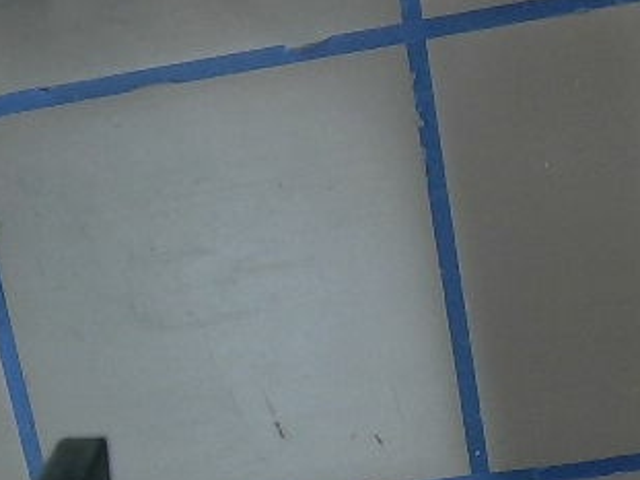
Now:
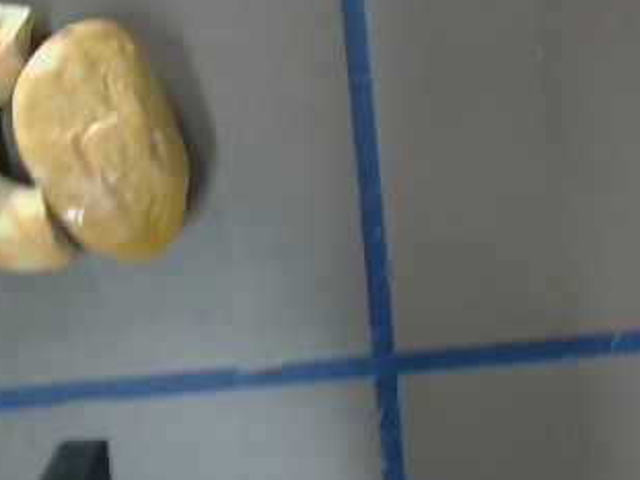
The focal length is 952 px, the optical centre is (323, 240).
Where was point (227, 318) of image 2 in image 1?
[272, 0]
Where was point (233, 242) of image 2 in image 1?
out of view
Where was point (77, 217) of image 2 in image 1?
out of view
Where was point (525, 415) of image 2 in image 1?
[543, 67]
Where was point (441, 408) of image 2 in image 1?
[467, 67]
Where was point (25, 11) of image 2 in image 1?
out of view
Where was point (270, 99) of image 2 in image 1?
out of view
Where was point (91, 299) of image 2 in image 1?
out of view
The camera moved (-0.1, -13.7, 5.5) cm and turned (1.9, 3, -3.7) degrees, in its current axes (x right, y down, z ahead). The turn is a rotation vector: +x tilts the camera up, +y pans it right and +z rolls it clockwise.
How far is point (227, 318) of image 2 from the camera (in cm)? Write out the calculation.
Match in image 1: (272, 0)
Lens distortion: small
Without the rotation = (272, 0) rotated by (-1.9, -3, 3.7) degrees = (237, 28)
Parallax in y = 28 - 318 = -290 px
Pixels from centre = 28 - 240 = -212 px
Depth = (focal length × move down - pixels from centre × move ahead) / parallax = (952 × (-13.7) - (-212) × 5.5) / (-290) = (-13042.4 - (-1166)) / (-290) = -11876.4 / (-290) = 41.0 cm
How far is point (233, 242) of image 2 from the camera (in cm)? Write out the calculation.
Match in image 1: out of view, so can't triangulate
Depth ≈ 40.3 cm
